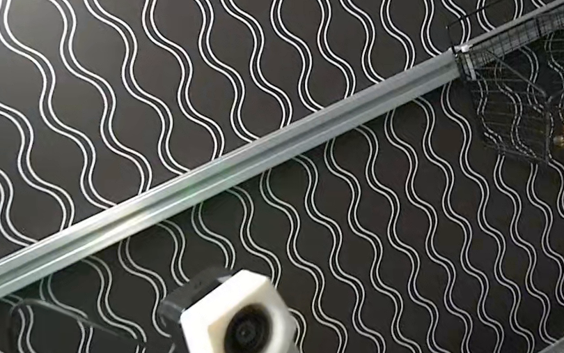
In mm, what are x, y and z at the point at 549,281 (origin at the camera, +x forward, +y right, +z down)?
(630, 392, 145)

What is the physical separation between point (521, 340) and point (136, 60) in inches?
24.17

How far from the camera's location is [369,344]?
610 mm

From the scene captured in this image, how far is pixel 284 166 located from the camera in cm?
55.4

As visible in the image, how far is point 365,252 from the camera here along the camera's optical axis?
1.925 feet

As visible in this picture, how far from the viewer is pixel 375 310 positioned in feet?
1.977

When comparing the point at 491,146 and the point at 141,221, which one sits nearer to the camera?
the point at 141,221

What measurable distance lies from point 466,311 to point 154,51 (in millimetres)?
498

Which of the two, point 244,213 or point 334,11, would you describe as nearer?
point 334,11

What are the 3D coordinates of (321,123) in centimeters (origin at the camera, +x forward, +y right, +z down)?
(52.5, 4.7, -5.6)

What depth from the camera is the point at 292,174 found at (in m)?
0.556

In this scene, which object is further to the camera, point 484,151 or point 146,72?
point 484,151

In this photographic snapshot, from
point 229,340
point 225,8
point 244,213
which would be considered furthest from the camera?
point 244,213

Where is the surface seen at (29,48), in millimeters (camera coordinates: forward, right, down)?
(504, -237, -118)

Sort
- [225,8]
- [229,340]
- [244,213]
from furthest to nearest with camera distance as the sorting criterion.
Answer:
[244,213]
[225,8]
[229,340]

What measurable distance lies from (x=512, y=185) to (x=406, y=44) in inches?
9.37

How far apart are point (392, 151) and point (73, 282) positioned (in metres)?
0.376

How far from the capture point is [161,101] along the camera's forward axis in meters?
0.525

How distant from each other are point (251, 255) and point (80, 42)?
27.4 centimetres

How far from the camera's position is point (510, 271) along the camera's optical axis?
24.36 inches

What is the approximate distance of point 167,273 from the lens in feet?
1.845

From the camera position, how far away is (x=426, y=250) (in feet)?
1.958

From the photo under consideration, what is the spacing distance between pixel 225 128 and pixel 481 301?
41.0cm
